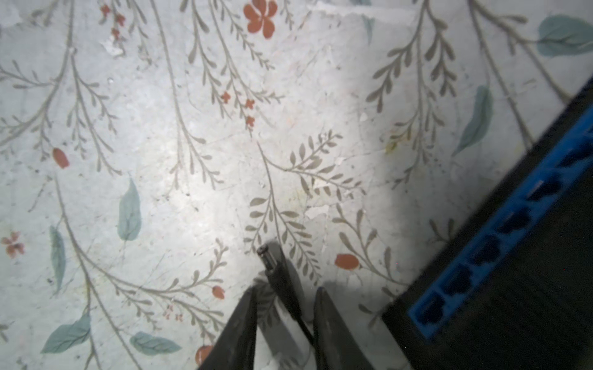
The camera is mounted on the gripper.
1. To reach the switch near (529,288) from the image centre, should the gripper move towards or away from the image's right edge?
Towards
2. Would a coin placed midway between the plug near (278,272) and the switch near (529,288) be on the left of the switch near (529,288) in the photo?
Yes
